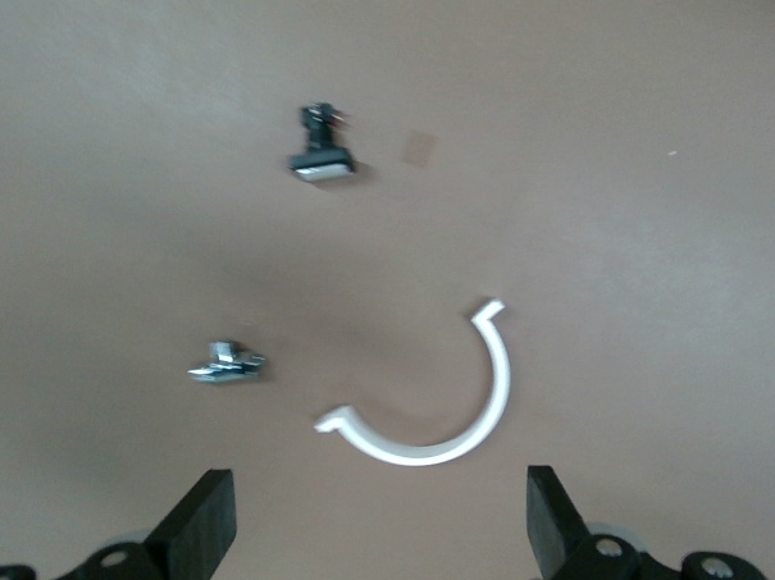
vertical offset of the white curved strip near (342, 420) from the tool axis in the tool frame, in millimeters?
down: 80
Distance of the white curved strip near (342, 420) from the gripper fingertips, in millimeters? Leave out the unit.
294
